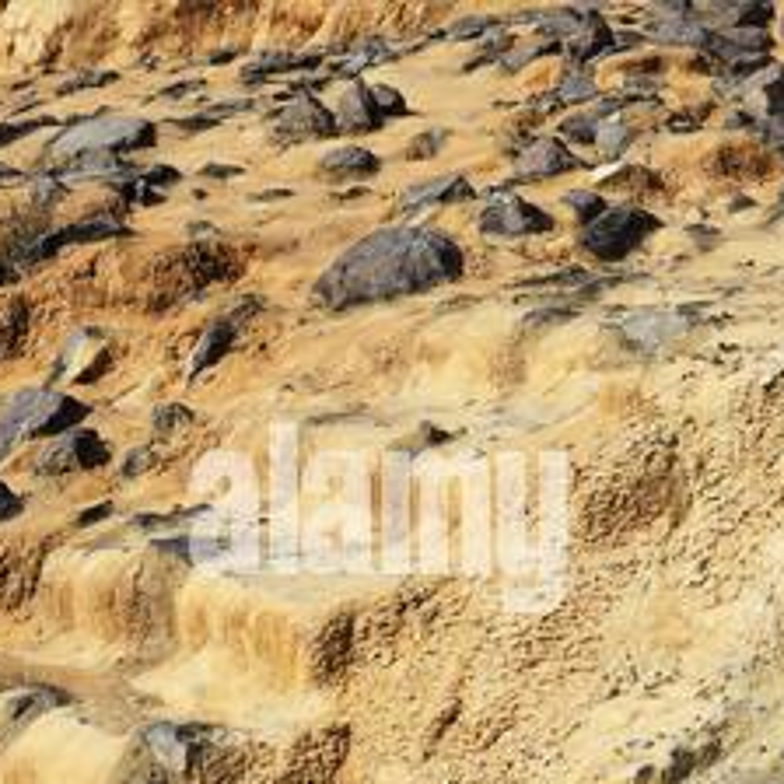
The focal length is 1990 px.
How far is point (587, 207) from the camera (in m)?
12.848
